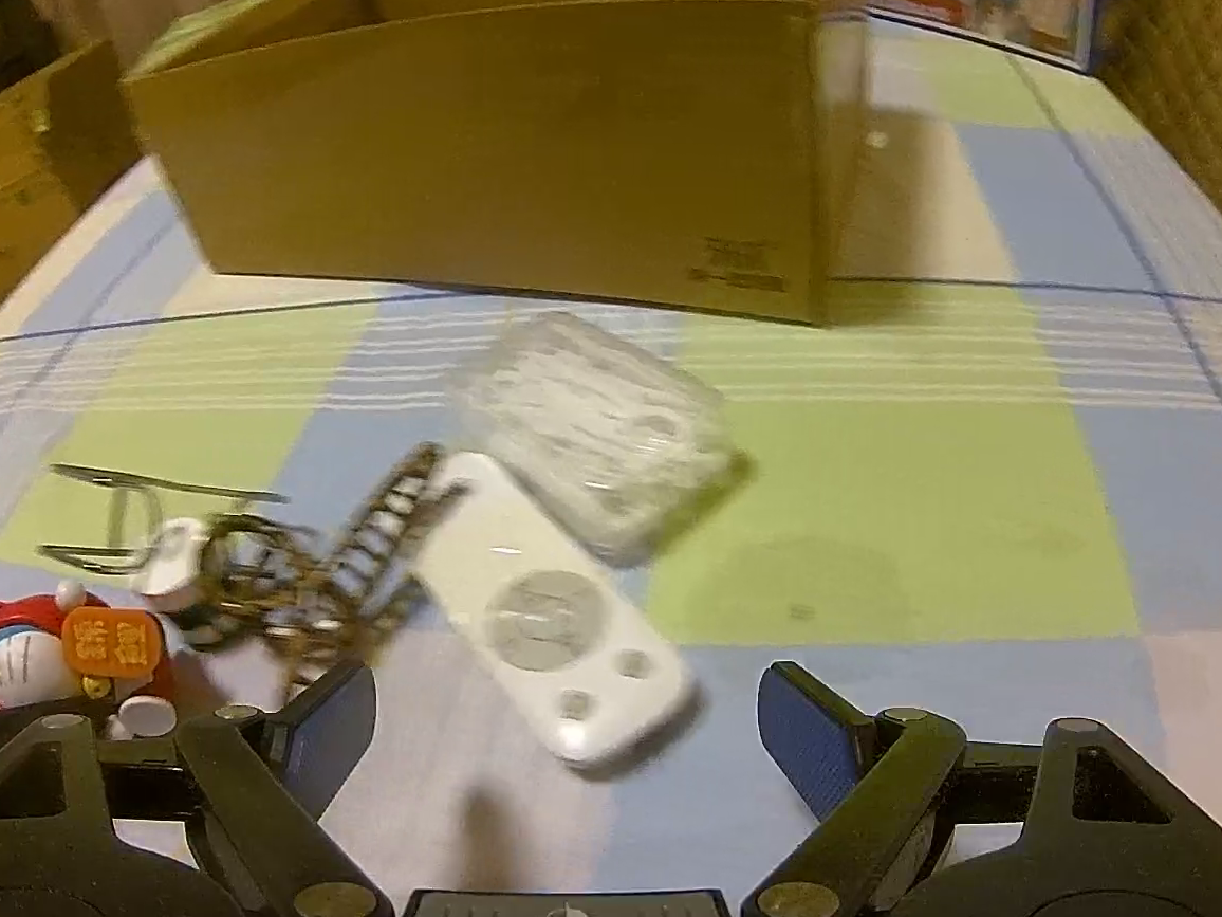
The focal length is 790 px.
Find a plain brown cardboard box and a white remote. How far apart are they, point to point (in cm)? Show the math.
Plain brown cardboard box: pixel (599, 109), depth ≈ 25.4 cm
White remote: pixel (588, 672), depth ≈ 19.4 cm
Difference in the image plane ≈ 17.8 cm
Depth difference = 25.4 − 19.4 = 6.0 cm
Distance = √(difference in the image plane² + depth difference²) = √(17.8² + 6.0²) = 18.8 cm
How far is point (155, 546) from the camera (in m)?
0.227
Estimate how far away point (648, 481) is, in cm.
22.9
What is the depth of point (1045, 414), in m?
0.242
